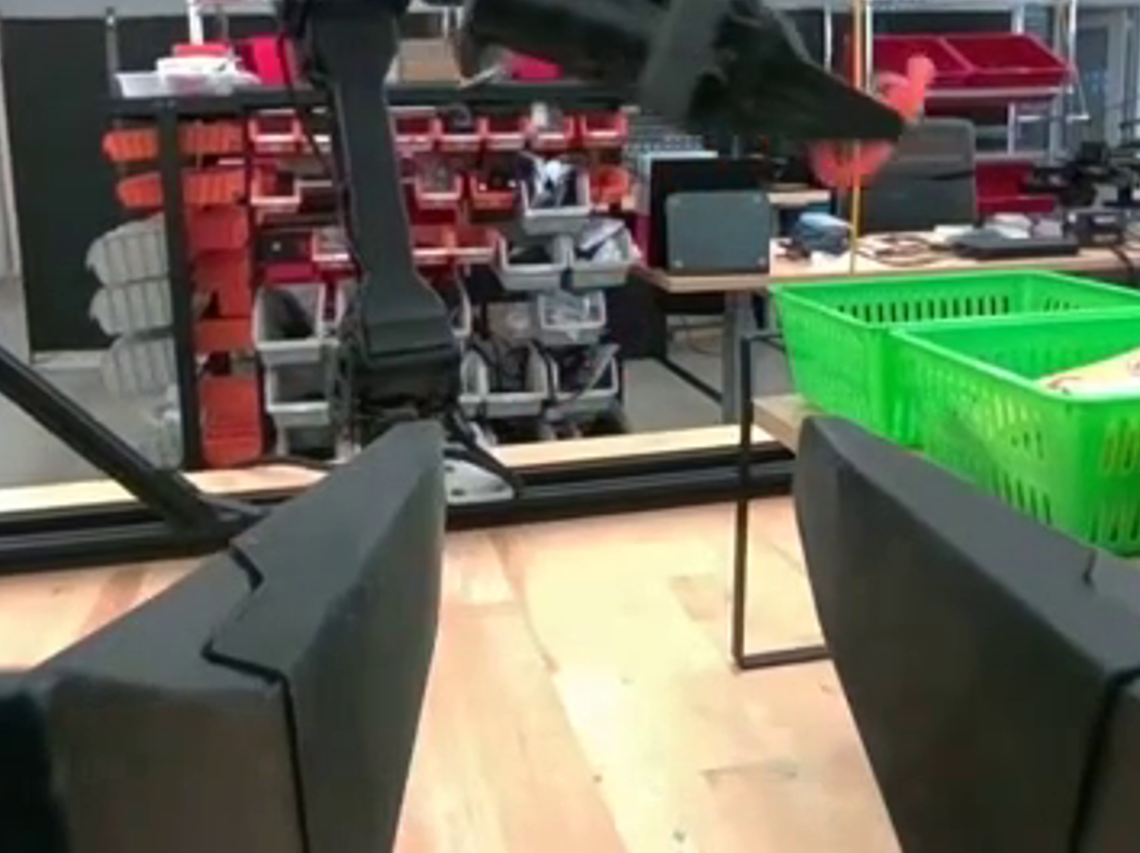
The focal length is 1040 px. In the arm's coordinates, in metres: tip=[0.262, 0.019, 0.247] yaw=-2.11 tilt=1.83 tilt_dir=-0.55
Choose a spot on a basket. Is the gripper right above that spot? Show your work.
Basket: pixel (1067, 455)
Where the gripper would land: below the image
Offset right in the image ≈ 0.153 m
Offset up in the image ≈ 0.207 m
Image right, in the arm's axes = (cos(yaw), sin(yaw)) = (cos(-2.11), sin(-2.11)) = (-0.513, -0.858)
Image up, in the arm's axes = (-sin(yaw), cos(yaw)) = (0.858, -0.513)
Move = offset right × image right + offset up × image up = 0.153 × (-0.513, -0.858) + 0.207 × (0.858, -0.513) = (0.099, -0.237) m
New position = tip + move = (0.262, 0.019) + (0.099, -0.237) = (0.361, -0.218) m
Length of the move = √(0.099² + (-0.237)²) = 0.257 m
Lined up (within 0.02 m)? 0.257 ≥ 0.02, so no
